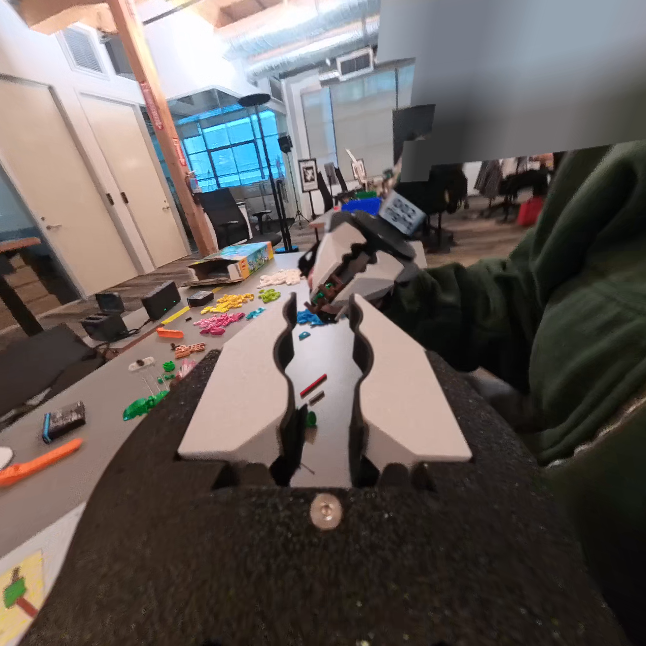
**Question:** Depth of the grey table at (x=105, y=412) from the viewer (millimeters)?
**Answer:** 373 mm

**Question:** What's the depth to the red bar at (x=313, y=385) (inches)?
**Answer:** 14.0 in

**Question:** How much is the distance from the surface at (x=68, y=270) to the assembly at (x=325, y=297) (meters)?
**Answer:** 4.519 m

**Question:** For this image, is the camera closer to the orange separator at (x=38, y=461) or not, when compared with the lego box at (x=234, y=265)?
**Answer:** yes

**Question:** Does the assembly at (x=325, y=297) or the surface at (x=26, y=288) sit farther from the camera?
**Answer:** the surface at (x=26, y=288)

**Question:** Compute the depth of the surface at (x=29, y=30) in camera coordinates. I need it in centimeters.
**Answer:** 304.7 cm

